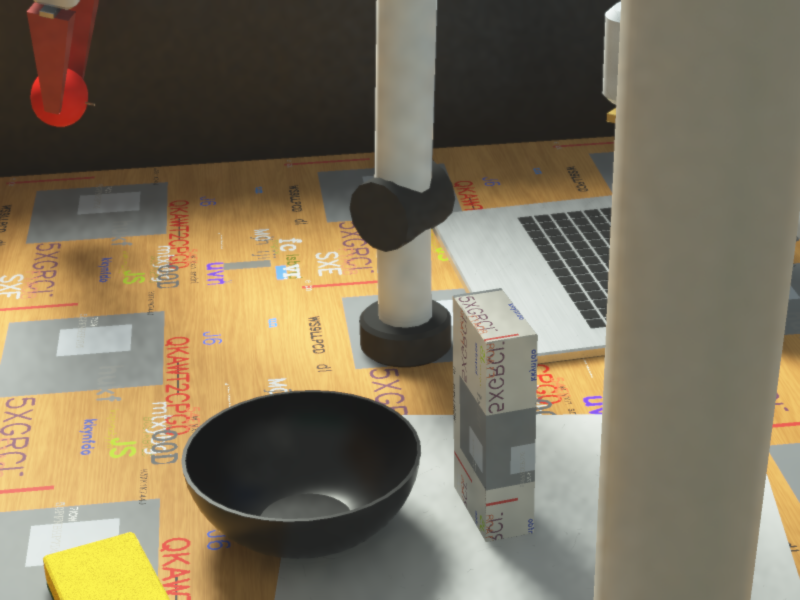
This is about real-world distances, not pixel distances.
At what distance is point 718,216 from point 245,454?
0.717m

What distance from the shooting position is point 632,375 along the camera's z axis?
0.709 metres

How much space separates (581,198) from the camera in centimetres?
181.3

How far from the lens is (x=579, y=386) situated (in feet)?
4.721

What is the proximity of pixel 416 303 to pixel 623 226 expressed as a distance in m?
0.794

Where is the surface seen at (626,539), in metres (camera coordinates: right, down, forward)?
(0.110, 0.116, 0.765)

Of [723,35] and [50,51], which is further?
[50,51]

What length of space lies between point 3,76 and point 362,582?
0.925m

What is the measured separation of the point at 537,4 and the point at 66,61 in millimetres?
589

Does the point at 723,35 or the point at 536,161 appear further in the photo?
the point at 536,161

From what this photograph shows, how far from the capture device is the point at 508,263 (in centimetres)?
164.0

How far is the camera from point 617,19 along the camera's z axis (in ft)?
3.226

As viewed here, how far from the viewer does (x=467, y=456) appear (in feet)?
4.080

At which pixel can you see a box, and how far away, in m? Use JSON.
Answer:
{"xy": [494, 413], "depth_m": 1.177}

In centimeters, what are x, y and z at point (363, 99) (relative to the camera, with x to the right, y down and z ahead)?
(-4.4, -24.4, 191.8)

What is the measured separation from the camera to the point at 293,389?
1446 millimetres

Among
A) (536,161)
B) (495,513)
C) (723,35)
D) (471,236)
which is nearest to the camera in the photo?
(723,35)

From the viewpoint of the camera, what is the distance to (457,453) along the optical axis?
1.272m
